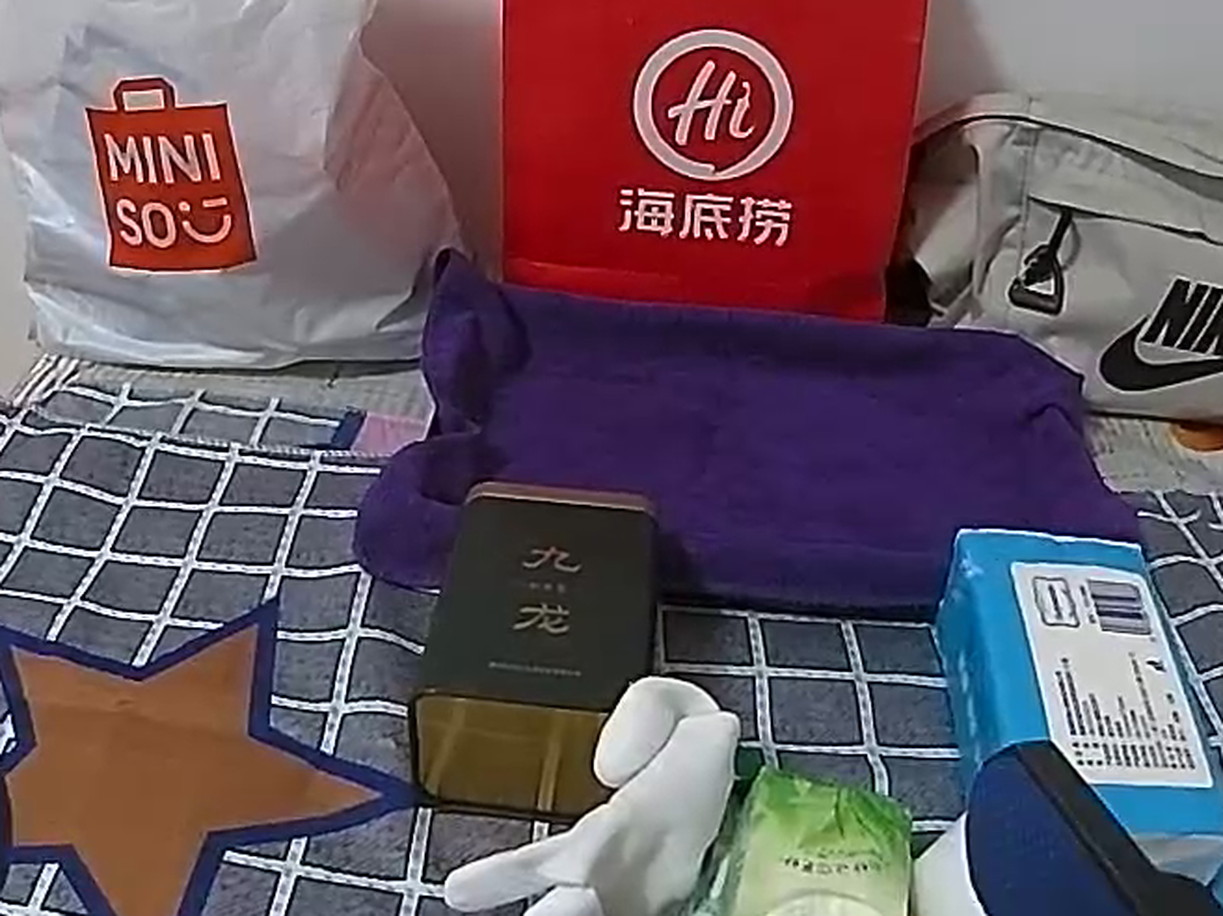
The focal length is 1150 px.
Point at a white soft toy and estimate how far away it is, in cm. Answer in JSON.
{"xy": [618, 874], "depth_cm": 32.0}
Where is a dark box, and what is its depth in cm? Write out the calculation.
Location: (546, 613)
Edges: (430, 624), (642, 674)
Span in the image = sqrt((642 - 430)**2 + (674 - 624)**2) = 218 px
Physical span ~ 7.5 cm
Distance from the camera = focal length * physical span / span in the image = 1150 * 7.5 / 218 = 39.6 cm
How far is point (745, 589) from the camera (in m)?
0.474
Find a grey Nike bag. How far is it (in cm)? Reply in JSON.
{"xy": [1209, 269], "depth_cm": 57.5}
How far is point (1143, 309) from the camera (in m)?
0.588
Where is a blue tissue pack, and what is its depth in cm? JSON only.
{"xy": [1052, 630], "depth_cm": 39.4}
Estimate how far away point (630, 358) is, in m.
0.646
